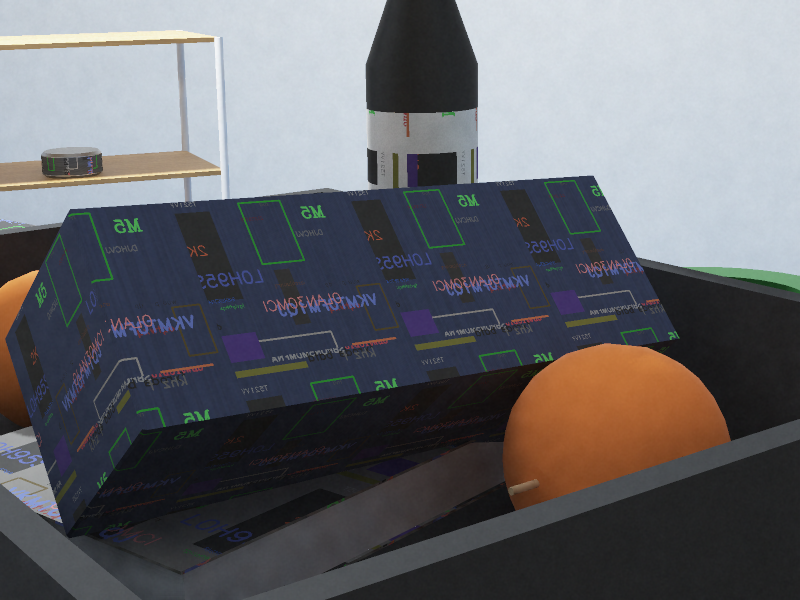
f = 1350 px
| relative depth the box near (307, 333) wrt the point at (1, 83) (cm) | -398.2 |
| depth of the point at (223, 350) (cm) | 37.4 |
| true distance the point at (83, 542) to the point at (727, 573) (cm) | 19.4 |
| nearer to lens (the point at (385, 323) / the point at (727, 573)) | point at (727, 573) |
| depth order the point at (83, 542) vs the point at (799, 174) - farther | point at (799, 174) |
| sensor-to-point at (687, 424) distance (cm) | 39.6 |
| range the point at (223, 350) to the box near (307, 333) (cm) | 2.8 |
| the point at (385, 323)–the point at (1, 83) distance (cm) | 422.9 |
